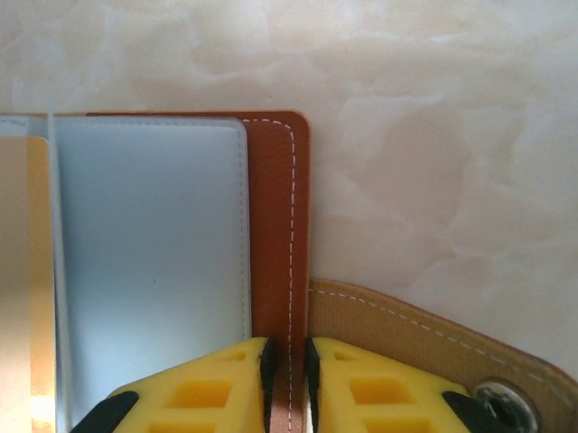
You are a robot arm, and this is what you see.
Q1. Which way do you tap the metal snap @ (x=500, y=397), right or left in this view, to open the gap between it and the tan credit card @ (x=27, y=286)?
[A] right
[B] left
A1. [A]

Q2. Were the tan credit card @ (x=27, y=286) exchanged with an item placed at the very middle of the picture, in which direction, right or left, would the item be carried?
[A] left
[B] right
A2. [A]

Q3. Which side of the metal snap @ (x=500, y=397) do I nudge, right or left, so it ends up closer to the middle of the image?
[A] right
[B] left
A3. [A]

